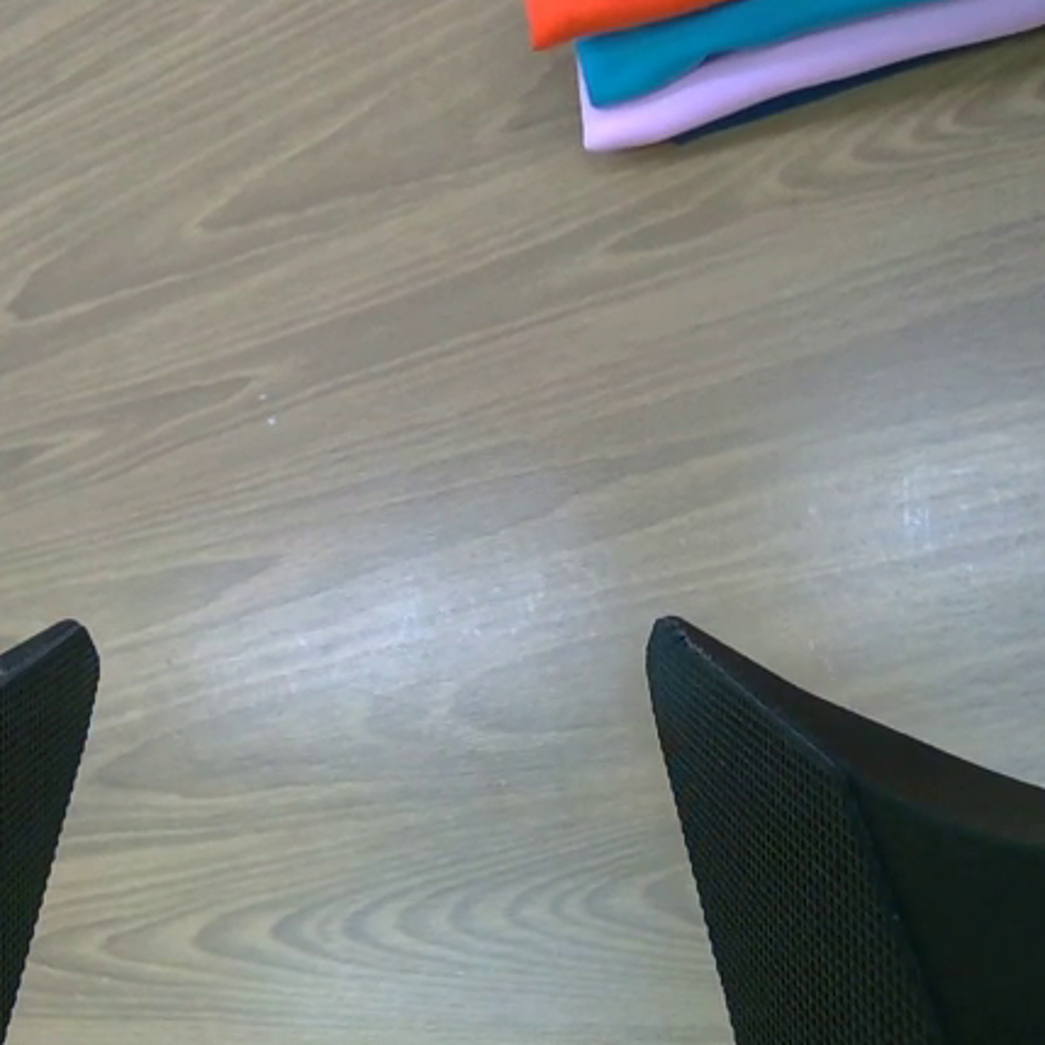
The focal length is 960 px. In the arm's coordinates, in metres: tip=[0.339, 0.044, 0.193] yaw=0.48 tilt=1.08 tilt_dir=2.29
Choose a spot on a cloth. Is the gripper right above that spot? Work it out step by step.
Cloth: at (729, 84)
Where the gripper would land: (611, 653)
Offset right in the image ≈ 0.051 m
Offset up in the image ≈ 0.165 m
Image right, in the arm's axes = (cos(yaw), sin(yaw)) = (cos(0.48), sin(0.48)) = (0.887, 0.462)
Image up, in the arm's axes = (-sin(yaw), cos(yaw)) = (-0.462, 0.887)
Move = offset right × image right + offset up × image up = 0.051 × (0.887, 0.462) + 0.165 × (-0.462, 0.887) = (-0.031, 0.170) m
Target = tip + move = (0.339, 0.044) + (-0.031, 0.170) = (0.308, 0.214) m
Distance to move = √((-0.031)² + 0.170²) = 0.173 m
Lined up (within 0.02 m)? 0.173 ≥ 0.02, so no
